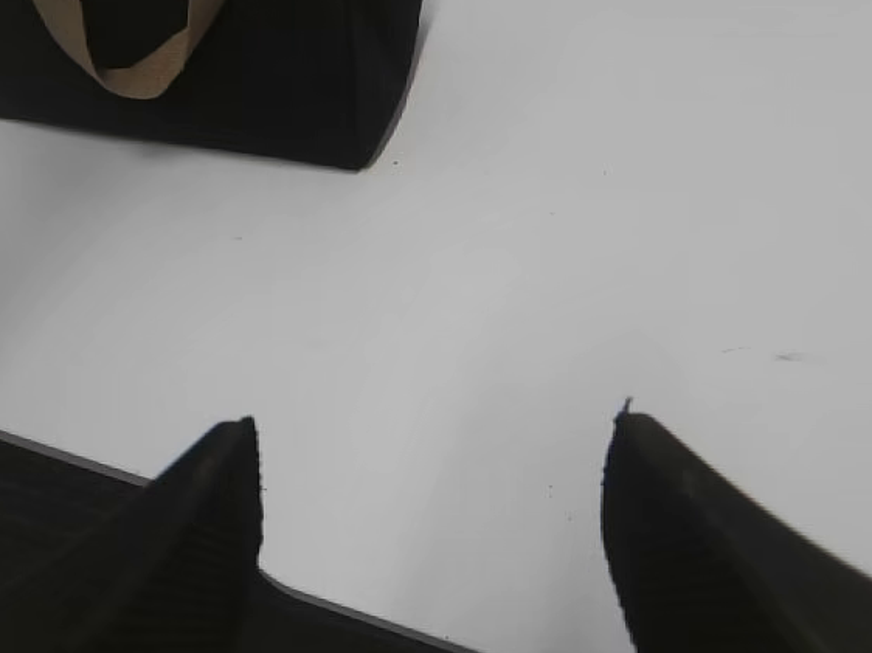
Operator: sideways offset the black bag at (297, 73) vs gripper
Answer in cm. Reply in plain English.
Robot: With respect to the gripper tips, the lateral displacement of the black bag at (297, 73) is 6.7 centimetres to the left.
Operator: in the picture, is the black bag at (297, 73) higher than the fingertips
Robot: Yes.
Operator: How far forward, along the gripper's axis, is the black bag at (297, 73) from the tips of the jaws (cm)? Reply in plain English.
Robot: Moving straight along its axis, the tool tip reaches the level of the black bag at (297, 73) after 32.0 centimetres.
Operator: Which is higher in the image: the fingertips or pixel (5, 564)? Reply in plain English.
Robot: The fingertips are higher in the image.
